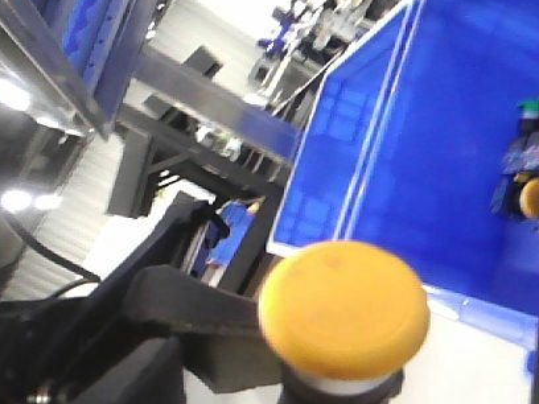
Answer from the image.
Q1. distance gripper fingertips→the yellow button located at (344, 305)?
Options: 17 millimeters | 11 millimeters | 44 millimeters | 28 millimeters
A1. 28 millimeters

